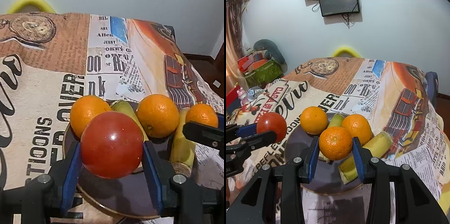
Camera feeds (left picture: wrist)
**Measure the width of the red tomato seen at (111, 144) from the image.
1: 6.6 cm 2: 4.1 cm**
2

